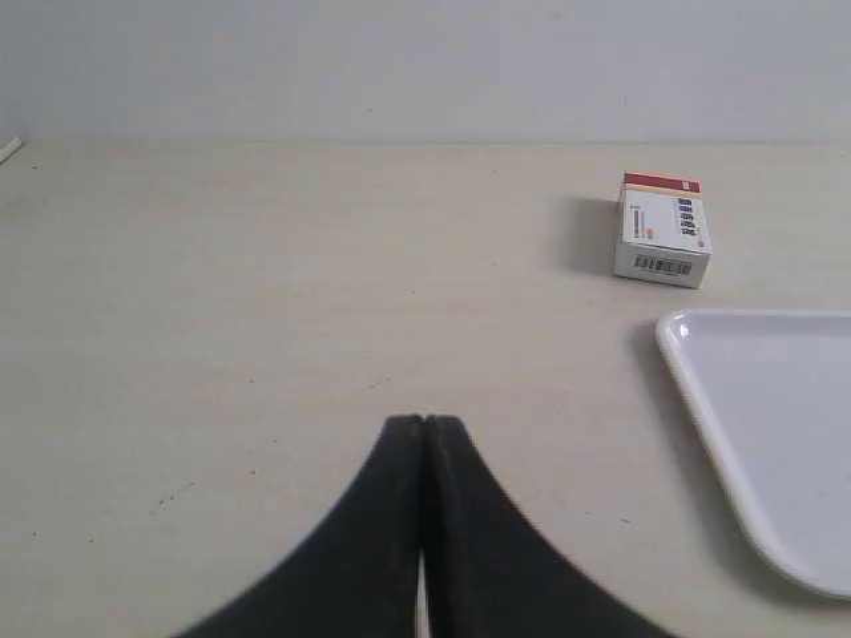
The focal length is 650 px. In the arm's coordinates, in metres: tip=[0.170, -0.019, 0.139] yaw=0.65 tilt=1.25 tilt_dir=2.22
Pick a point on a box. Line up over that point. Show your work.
Box: pixel (661, 229)
Going straight down, the gripper lands: below the picture
Gap right in the picture ≈ 0.170 m
Gap up in the picture ≈ 0.321 m
Picture right, in the arm's axes = (cos(yaw), sin(yaw)) = (cos(0.65), sin(0.65)) = (0.796, 0.605)
Picture up, in the arm's axes = (-sin(yaw), cos(yaw)) = (-0.605, 0.796)
Move = gap right × picture right + gap up × picture up = 0.170 × (0.796, 0.605) + 0.321 × (-0.605, 0.796) = (-0.059, 0.358) m
New position = tip + move = (0.170, -0.019) + (-0.059, 0.358) = (0.111, 0.339) m
Length of the move = √((-0.059)² + 0.358²) = 0.363 m
Already lined up (within 0.02 m)? 0.363 ≥ 0.02, so no
